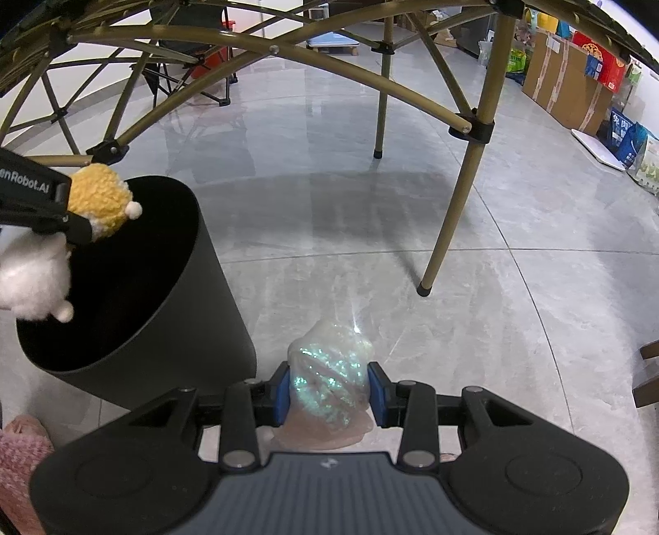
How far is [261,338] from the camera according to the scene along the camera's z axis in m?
0.46

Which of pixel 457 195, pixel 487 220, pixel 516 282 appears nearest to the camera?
pixel 457 195

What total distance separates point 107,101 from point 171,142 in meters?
1.23

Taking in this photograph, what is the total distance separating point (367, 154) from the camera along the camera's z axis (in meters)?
0.73

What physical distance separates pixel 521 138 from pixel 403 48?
56.23 inches

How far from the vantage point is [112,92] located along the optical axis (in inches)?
49.45

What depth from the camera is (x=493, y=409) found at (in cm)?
7.5

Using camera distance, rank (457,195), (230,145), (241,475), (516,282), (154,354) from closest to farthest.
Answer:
(241,475) → (154,354) → (457,195) → (516,282) → (230,145)

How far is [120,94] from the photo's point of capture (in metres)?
1.27

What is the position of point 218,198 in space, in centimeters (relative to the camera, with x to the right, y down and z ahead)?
(-25.6, -22.5, 63.7)

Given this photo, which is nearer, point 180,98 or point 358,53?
point 180,98

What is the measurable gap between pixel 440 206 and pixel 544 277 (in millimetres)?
282

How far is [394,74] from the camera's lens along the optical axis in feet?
3.86

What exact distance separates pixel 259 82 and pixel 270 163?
0.74 meters

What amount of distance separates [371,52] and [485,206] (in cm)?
155.1

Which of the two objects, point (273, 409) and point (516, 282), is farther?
point (516, 282)

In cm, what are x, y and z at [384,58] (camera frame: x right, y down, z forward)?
(11.1, -50.1, 48.8)

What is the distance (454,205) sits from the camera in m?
0.34

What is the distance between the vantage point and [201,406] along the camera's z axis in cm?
8.5

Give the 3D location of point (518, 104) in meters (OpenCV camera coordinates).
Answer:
(0.997, -1.027, 1.154)

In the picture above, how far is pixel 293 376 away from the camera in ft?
0.41

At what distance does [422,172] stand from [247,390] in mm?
745

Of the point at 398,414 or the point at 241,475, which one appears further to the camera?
the point at 398,414
